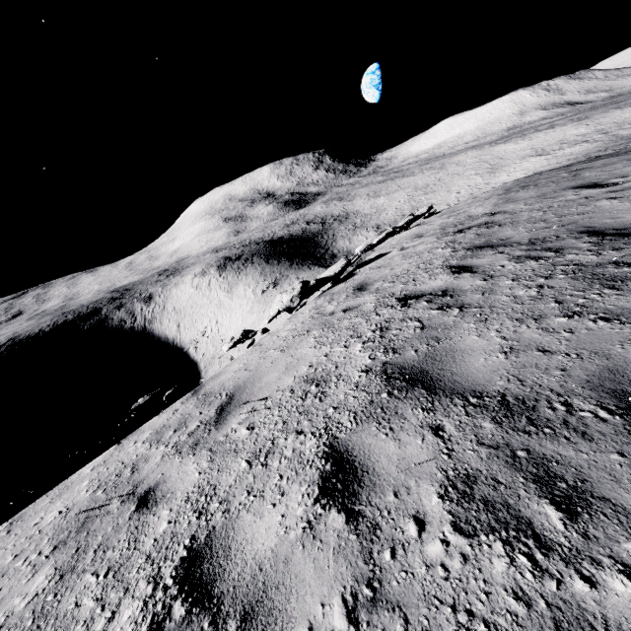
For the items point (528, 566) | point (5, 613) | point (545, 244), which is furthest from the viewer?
point (545, 244)

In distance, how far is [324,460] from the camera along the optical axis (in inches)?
92.4

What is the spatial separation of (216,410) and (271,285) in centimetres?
5997

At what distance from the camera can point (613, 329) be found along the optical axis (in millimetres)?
2600

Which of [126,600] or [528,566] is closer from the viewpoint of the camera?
[528,566]

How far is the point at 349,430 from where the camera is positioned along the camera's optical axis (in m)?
2.56

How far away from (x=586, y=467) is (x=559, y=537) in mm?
455

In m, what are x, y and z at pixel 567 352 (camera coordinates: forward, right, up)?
(2.54, 2.03, -0.30)

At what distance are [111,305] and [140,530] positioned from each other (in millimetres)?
88580

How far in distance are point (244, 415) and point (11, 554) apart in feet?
8.04

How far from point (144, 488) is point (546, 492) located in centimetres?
342

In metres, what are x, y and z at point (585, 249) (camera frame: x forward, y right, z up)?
(4.21, 3.60, 0.88)

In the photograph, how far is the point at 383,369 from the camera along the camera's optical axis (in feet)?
10.5

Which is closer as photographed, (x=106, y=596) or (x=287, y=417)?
(x=106, y=596)

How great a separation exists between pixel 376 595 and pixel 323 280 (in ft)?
27.4

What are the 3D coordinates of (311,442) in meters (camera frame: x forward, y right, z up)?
(2.62, -0.04, -1.05)

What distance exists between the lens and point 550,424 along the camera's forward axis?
6.55ft

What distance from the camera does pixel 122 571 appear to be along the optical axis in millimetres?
2242

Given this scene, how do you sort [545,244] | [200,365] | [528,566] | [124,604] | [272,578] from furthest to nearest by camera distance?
1. [200,365]
2. [545,244]
3. [124,604]
4. [272,578]
5. [528,566]

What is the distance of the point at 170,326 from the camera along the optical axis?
68625 millimetres

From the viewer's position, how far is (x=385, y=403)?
271 centimetres

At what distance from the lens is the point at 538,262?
4.34m

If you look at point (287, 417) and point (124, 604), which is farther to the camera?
point (287, 417)
